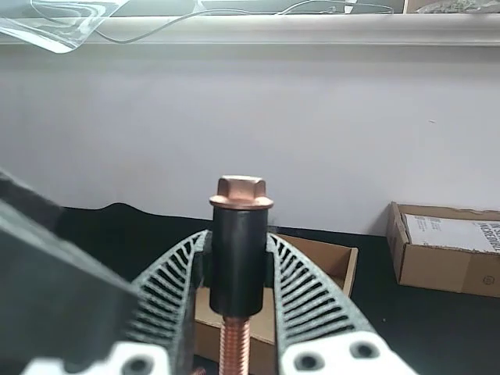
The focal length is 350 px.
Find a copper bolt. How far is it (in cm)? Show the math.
Position in the image: (235, 331)
Opposite edges: (220, 345), (249, 346)
Span in the image = sqrt((249 - 220)^2 + (346 - 345)^2) = 29 px
Real span: about 1.0 cm
Distance = focal length * real span / span in the image = 350 * 1.0 / 29 = 12.1 cm
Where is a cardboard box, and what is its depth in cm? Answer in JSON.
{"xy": [336, 259], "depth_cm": 38.7}
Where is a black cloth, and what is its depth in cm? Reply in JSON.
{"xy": [445, 332], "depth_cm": 31.6}
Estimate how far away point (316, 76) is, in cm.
43.6
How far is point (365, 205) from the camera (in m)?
0.479
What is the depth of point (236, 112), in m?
0.474
